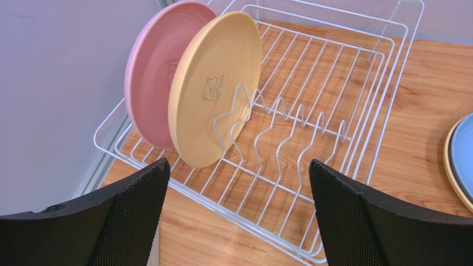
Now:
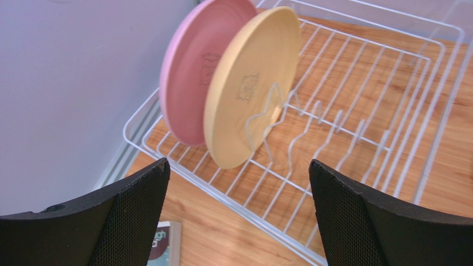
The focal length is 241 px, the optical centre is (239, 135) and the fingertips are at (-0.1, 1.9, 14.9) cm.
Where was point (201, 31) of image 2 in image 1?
[163, 37]
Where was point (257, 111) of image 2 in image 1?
[225, 111]
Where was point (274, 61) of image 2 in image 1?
[237, 63]
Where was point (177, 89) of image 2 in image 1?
[144, 95]
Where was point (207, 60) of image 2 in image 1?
[172, 65]
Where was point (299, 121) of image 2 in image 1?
[268, 119]
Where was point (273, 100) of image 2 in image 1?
[240, 100]
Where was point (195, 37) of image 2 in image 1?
[158, 44]
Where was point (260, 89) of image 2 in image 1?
[227, 91]
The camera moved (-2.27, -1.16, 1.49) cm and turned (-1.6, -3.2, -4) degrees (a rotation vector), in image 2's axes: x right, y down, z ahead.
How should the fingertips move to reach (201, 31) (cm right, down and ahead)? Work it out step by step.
Same point in image 1: (163, 37)
Lens distortion: small
With the camera's turn undone = (163, 37) rotated by (1.6, 3.2, 4) degrees = (184, 26)
Parallax in x = 184 - 201 = -17 px
Pixels from centre = 184 - 239 = -55 px
Depth = (focal length · move right - pixels from centre · move ahead) / parallax = (241 · (-2.27) - (-55) · 1.49) / (-17) = (-547.07 - (-81.95)) / (-17) = -465.12 / (-17) = 27.4 cm
Right of the camera = (x - centre x) · depth / focal length = (201 - 239) · 27.4 / 241 = -4.3 cm
Down from the camera = (y - centre y) · depth / focal length = (31 - 135) · 27.4 / 241 = -11.8 cm
Offset = (right, down, depth) - fingertips = (-4.3, -11.8, 27.4) - (-0.1, 1.9, 14.9) = (-4.2, -13.7, 12.5) cm
Is that point where the fingertips would close? no
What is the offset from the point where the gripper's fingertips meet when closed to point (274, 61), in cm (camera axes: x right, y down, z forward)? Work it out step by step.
Same point in image 1: (237, 63)
Lens distortion: small
With the camera's turn undone = (237, 63) rotated by (1.6, 3.2, 4) degrees = (256, 56)
Parallax in x = 256 - 274 = -18 px
Pixels from centre = 256 - 239 = 17 px
Depth = (focal length · move right - pixels from centre · move ahead) / parallax = (241 · (-2.27) - 17 · 1.49) / (-18) = (-547.07 - 25.33) / (-18) = -572.4 / (-18) = 31.8 cm
Right of the camera = (x - centre x) · depth / focal length = (274 - 239) · 31.8 / 241 = 4.6 cm
Down from the camera = (y - centre y) · depth / focal length = (61 - 135) · 31.8 / 241 = -9.8 cm
Offset = (right, down, depth) - fingertips = (4.6, -9.8, 31.8) - (-0.1, 1.9, 14.9) = (4.7, -11.7, 16.9) cm
Is that point where the fingertips would close? no
